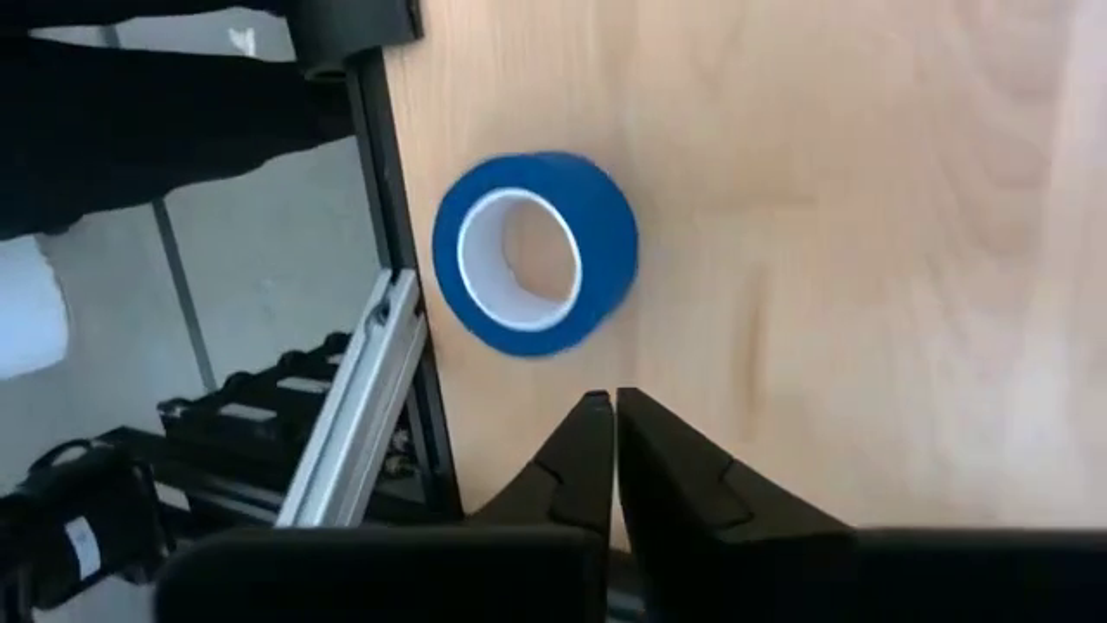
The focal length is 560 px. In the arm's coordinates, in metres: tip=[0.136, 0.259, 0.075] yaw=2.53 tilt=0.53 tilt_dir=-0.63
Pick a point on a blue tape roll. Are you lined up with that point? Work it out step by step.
Blue tape roll: pixel (533, 253)
Spot straight below the gripper: (712, 305)
Gap right in the picture ~ -0.062 m
Gap up in the picture ~ 0.009 m
Picture right, in the arm's axes = (cos(yaw), sin(yaw)) = (cos(2.53), sin(2.53)) = (-0.819, 0.574)
Picture up, in the arm's axes = (-sin(yaw), cos(yaw)) = (-0.574, -0.819)
Move = gap right * picture right + gap up * picture up = -0.062 * (-0.819, 0.574) + 0.009 * (-0.574, -0.819) = (0.046, -0.043) m
Target = tip + move = (0.136, 0.259) + (0.046, -0.043) = (0.182, 0.216) m
Distance to move = sqrt(0.046**2 + (-0.043)**2) = 0.063 m
Lined up (within 0.02 m)? 0.063 >= 0.02, so no
